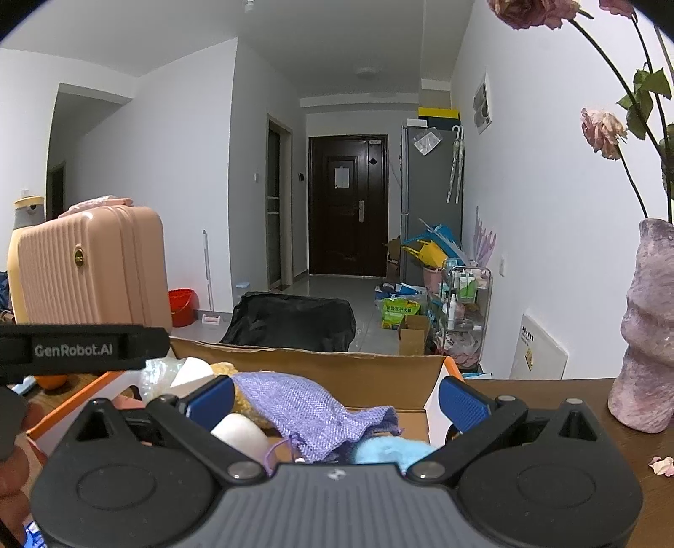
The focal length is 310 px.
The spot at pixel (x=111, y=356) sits 0.1 metres from the camera.
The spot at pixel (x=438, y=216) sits 2.6 metres from the camera.
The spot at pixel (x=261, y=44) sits 2.2 metres from the camera.
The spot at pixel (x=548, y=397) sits 0.3 metres from the camera.
